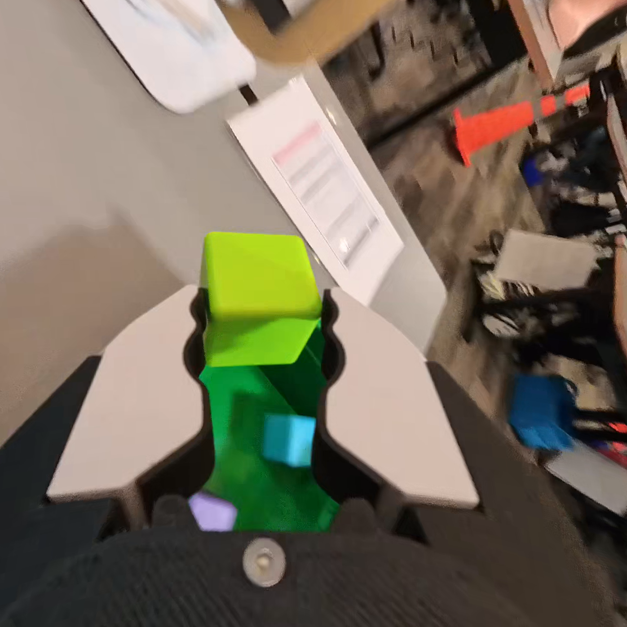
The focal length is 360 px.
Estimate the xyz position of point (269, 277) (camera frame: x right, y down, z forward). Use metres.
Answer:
(-0.017, -0.013, 0.133)

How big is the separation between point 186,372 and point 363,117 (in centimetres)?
216.7

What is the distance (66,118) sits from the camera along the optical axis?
0.27 metres

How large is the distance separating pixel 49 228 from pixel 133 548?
27.9 centimetres

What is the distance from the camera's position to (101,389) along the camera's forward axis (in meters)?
0.08

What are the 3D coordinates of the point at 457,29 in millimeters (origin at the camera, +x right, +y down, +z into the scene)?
(1174, -2396, 3234)

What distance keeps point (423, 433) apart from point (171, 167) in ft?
1.11

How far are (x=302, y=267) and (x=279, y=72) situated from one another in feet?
1.43

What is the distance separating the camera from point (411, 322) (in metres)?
0.59

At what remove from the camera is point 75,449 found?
6.4 centimetres

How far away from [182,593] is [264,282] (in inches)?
3.86

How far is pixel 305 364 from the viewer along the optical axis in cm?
32.7

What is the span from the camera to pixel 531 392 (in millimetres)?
2674

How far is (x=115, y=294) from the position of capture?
10.75 inches

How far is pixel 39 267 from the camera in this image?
0.24 meters

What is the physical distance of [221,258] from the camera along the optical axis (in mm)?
130

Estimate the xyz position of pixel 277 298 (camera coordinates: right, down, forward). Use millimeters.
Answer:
(-14, -5, 129)
